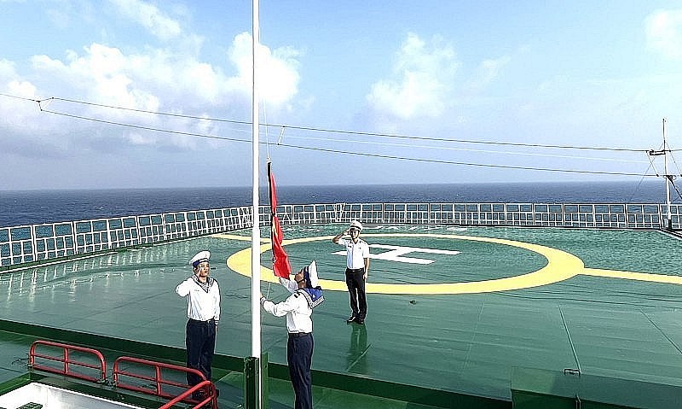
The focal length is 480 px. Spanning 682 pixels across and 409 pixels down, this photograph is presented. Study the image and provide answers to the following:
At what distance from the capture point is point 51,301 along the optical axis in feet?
33.0

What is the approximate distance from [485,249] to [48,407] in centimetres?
1339

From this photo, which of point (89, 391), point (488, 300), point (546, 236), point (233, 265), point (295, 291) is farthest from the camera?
point (546, 236)

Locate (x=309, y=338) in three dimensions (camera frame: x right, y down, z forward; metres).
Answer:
(-0.32, 1.36, 4.85)

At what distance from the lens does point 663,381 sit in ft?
18.8

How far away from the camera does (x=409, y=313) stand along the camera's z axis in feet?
29.1

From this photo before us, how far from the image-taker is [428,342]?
7.27 metres

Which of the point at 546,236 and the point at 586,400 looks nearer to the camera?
the point at 586,400

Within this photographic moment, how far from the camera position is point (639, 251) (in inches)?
602

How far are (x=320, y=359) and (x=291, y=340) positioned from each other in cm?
197

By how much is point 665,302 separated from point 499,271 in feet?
12.7

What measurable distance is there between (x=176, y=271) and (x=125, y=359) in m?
7.85

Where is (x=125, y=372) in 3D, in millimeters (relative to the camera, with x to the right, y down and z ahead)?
(-2822, 2202, 6246)

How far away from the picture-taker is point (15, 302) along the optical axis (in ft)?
32.9

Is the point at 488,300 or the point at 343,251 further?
the point at 343,251

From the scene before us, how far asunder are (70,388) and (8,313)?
13.8ft

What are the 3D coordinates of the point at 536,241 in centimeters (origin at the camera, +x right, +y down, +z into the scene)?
(744, 139, 1811)

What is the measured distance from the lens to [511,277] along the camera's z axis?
1183 cm

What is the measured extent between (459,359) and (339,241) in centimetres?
289

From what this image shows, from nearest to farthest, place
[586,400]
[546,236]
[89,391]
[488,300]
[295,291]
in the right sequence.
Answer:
[586,400], [295,291], [89,391], [488,300], [546,236]

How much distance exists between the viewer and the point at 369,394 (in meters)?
5.83

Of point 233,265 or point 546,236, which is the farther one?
point 546,236

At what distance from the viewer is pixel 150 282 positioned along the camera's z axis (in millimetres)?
11992
